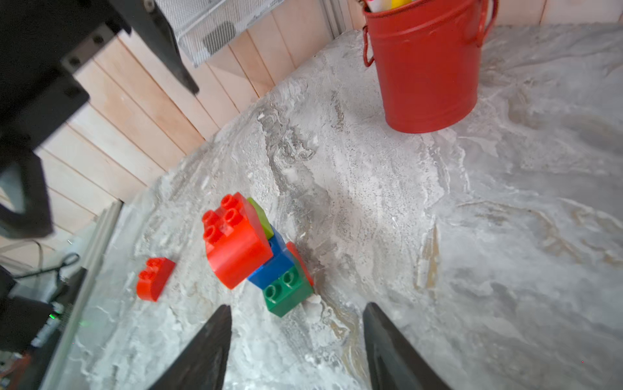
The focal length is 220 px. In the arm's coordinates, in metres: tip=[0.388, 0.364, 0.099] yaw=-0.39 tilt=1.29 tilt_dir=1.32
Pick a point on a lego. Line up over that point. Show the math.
Lego: at (154, 275)
Spot straight below the gripper: (354, 357)
Offset right in the image: about -0.248 m
Offset up in the image: about 0.100 m
Image right, in the arm's axes = (cos(yaw), sin(yaw)) = (cos(-0.39), sin(-0.39)) = (0.925, -0.380)
Image up, in the arm's axes = (-sin(yaw), cos(yaw)) = (0.380, 0.925)
Move = offset right * image right + offset up * image up = -0.248 * (0.925, -0.380) + 0.100 * (0.380, 0.925) = (-0.191, 0.187) m
Target = tip + move = (0.388, 0.364) + (-0.191, 0.187) = (0.197, 0.551) m
Distance to move = sqrt((-0.191)^2 + 0.187^2) = 0.267 m
Lined up before the move (within 0.02 m)? 0.267 >= 0.02, so no
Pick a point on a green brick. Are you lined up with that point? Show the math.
Green brick: at (290, 289)
Spot straight below the gripper: (354, 357)
Offset right in the image: about -0.029 m
Offset up in the image: about 0.034 m
Image right, in the arm's axes = (cos(yaw), sin(yaw)) = (cos(-0.39), sin(-0.39)) = (0.925, -0.380)
Image up, in the arm's axes = (-sin(yaw), cos(yaw)) = (0.380, 0.925)
Move = offset right * image right + offset up * image up = -0.029 * (0.925, -0.380) + 0.034 * (0.380, 0.925) = (-0.014, 0.042) m
Target = tip + move = (0.388, 0.364) + (-0.014, 0.042) = (0.374, 0.406) m
Distance to move = sqrt((-0.014)^2 + 0.042^2) = 0.044 m
Lined up (within 0.02 m)? 0.044 >= 0.02, so no
